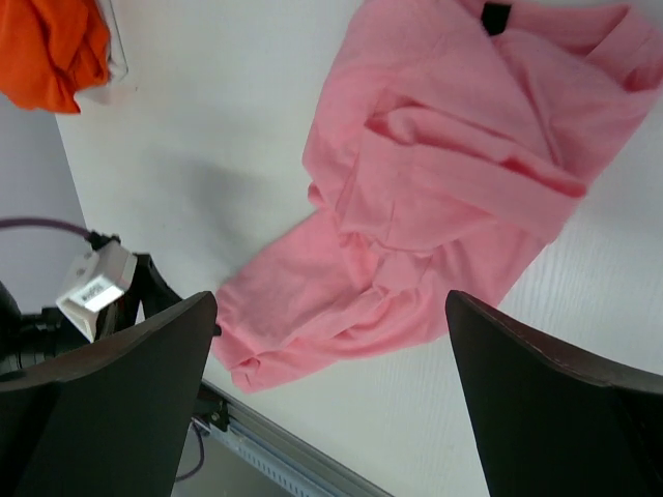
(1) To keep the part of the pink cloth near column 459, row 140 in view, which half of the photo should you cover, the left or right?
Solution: Left.
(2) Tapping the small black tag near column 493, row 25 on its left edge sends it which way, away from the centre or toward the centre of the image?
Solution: Away from the centre.
